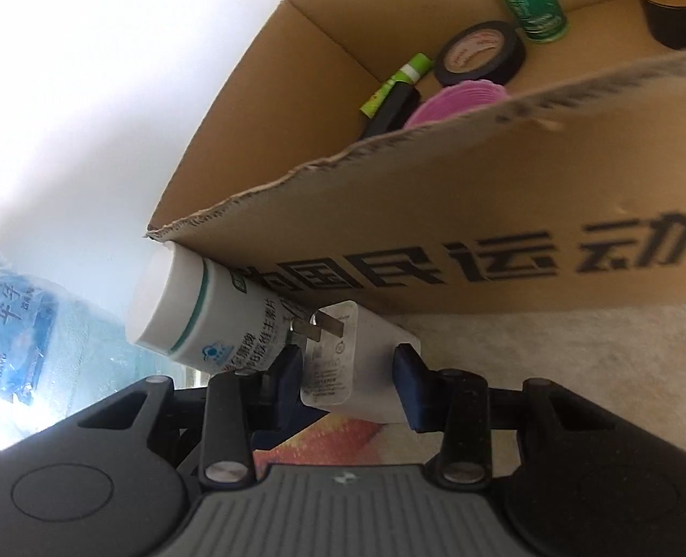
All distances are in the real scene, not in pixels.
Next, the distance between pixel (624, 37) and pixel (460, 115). Around 20.6 cm
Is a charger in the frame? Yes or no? Yes
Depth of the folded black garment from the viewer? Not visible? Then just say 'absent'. absent
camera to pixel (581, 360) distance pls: Around 13.2 cm
